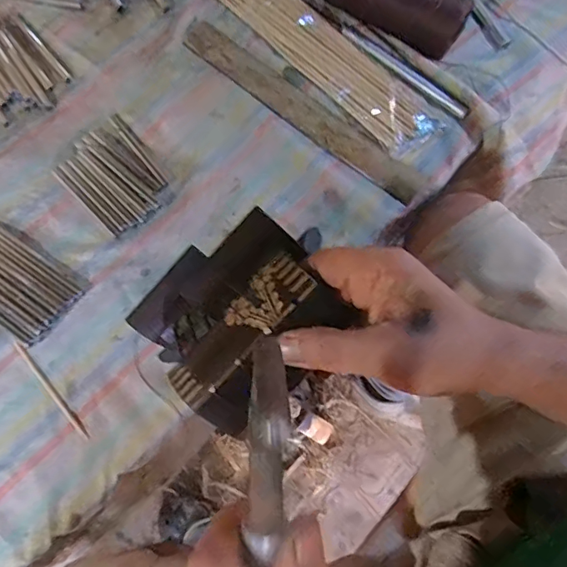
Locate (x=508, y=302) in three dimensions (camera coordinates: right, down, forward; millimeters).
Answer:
(187, 16, 414)

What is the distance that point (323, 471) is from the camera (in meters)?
0.913

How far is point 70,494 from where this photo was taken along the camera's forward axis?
0.402 meters

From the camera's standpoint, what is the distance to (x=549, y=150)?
0.598 meters

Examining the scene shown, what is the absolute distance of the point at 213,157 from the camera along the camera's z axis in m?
0.503

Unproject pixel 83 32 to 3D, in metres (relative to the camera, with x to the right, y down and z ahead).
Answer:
(-0.217, -0.272, 0.540)

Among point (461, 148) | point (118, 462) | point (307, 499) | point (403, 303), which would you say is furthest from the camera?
point (307, 499)

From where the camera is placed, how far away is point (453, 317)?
25.8cm

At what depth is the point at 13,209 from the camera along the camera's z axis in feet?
1.566

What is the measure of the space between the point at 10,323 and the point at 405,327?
0.359 meters

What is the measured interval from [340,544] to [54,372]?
684 mm

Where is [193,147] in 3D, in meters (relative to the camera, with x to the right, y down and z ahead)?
(-0.091, -0.138, 0.505)

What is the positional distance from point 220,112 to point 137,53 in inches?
4.59

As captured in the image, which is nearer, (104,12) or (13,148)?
(13,148)

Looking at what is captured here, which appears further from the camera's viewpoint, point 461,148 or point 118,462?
point 461,148

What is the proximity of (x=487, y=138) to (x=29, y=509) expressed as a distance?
21.24 inches

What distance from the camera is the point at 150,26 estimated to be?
546 millimetres

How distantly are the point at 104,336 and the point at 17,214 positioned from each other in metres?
0.150

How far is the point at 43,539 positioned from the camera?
391 millimetres

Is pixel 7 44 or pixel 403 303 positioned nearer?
pixel 403 303

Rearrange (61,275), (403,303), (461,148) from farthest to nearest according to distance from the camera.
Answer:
(461,148)
(61,275)
(403,303)

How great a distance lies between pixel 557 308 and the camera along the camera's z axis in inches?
16.09

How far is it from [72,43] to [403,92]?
357mm
